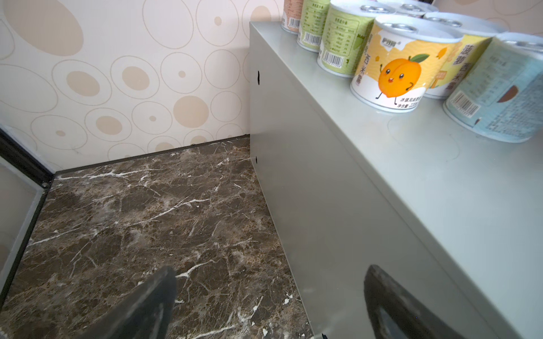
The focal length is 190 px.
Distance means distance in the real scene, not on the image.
* **Euclidean distance the point at <85, 210> to the point at <217, 40>:** 20.7 in
* **measured depth of the point at <217, 40>:** 19.6 in
* **more distant: the point at <329, 81> or the point at <61, 180>:** the point at <61, 180>
* **lens-to-point at <85, 210> distance:** 18.8 in
